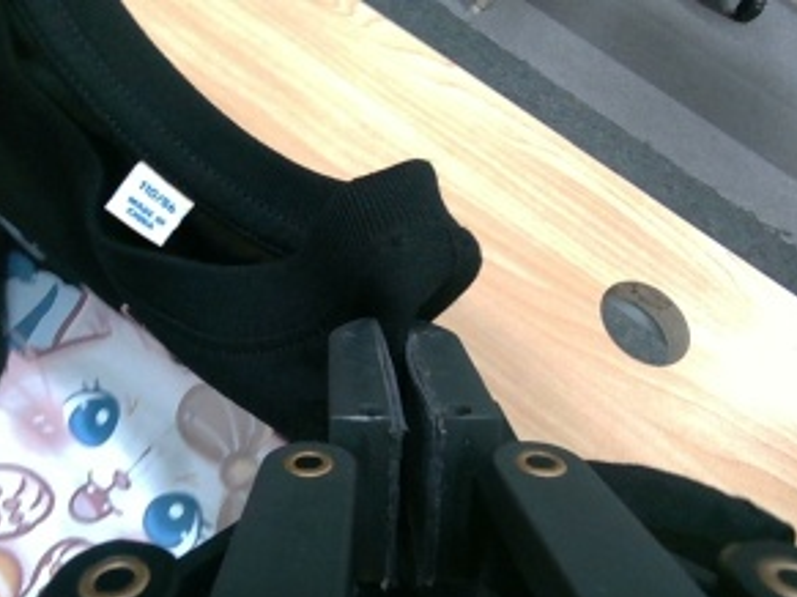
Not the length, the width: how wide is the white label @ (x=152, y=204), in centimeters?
roughly 1.4 cm
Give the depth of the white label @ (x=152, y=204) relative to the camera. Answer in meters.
roughly 0.122 m
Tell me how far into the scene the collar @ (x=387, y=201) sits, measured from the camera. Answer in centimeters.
roughly 9.8 cm
